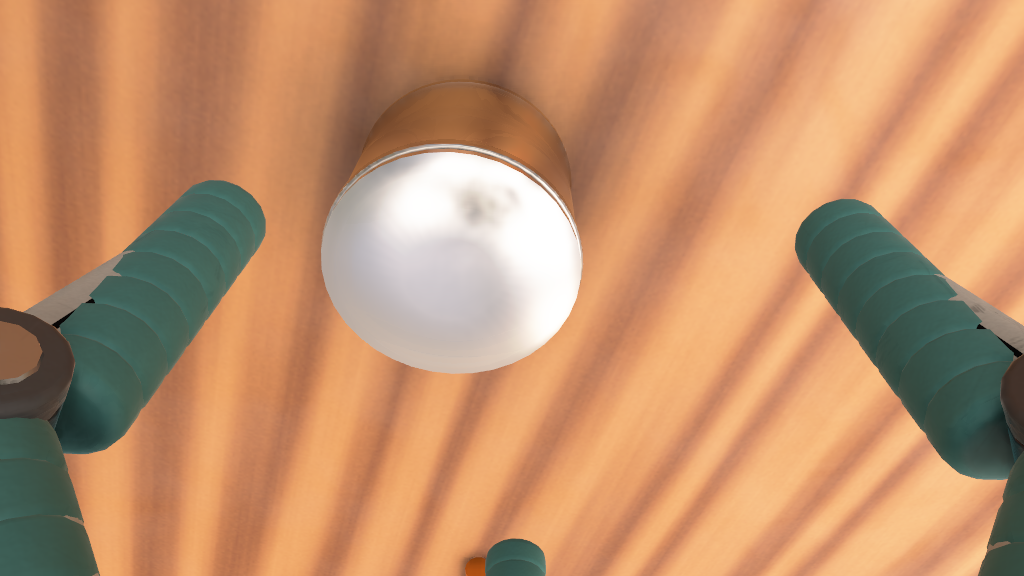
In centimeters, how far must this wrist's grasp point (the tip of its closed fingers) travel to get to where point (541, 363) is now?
13.3

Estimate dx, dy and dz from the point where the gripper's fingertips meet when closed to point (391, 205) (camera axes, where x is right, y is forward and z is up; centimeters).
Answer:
(-3.1, 3.2, 3.3)

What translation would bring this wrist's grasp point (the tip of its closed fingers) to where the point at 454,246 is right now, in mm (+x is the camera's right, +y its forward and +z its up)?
(-16, 37, 23)

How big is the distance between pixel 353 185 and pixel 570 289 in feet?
0.195

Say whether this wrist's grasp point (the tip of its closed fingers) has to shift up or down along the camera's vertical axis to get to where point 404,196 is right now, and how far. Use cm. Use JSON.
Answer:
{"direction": "up", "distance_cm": 3.5}

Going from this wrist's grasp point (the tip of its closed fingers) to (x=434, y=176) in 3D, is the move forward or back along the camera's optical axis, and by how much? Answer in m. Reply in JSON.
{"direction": "forward", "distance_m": 0.028}

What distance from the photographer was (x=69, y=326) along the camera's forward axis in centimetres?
7.4

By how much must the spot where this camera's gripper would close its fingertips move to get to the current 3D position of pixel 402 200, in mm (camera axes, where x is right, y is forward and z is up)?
(-28, 31, 34)

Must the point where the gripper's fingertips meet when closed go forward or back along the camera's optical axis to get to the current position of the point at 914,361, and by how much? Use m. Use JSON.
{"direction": "back", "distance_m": 0.049}

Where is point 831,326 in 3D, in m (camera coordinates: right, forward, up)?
(0.117, 0.250, -0.014)

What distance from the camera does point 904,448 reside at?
0.929 ft

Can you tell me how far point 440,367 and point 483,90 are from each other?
8.0 cm

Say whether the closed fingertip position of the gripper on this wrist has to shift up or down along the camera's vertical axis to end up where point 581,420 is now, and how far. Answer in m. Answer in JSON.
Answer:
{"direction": "down", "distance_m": 0.040}

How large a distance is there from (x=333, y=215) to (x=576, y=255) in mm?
60

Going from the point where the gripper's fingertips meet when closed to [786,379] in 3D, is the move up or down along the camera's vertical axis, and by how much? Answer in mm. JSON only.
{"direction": "down", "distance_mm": 22}

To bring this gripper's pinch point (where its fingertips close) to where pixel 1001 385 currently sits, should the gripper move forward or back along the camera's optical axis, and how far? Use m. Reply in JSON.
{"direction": "back", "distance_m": 0.059}

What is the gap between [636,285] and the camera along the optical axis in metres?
0.241

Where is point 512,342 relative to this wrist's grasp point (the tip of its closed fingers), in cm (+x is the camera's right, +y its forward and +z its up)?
(-0.2, 5.4, -0.1)

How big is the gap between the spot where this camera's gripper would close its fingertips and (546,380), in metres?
0.138

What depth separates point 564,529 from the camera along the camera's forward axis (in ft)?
1.031
